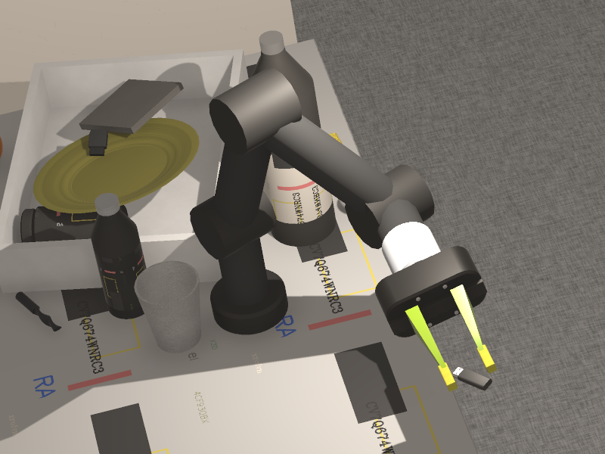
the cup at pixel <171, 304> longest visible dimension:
0.11 m
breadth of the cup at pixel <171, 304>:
0.07 m
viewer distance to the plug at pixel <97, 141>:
3.58 m
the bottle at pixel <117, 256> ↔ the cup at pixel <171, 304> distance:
0.11 m
